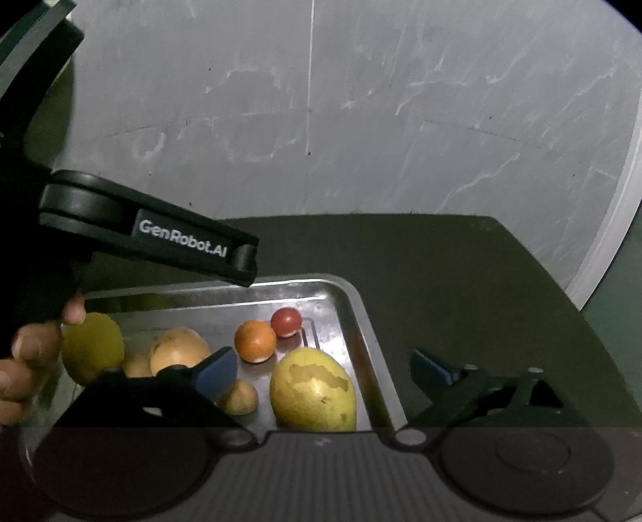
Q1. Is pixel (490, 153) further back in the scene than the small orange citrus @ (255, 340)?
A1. Yes.

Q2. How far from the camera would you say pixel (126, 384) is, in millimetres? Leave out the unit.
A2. 74

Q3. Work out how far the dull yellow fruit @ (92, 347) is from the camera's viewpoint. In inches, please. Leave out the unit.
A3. 6.0

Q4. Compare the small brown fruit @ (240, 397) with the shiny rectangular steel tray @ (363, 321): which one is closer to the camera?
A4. small brown fruit

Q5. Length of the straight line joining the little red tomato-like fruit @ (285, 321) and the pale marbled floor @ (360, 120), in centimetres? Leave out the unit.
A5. 25.6

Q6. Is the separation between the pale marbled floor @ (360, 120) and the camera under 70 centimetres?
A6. Yes.

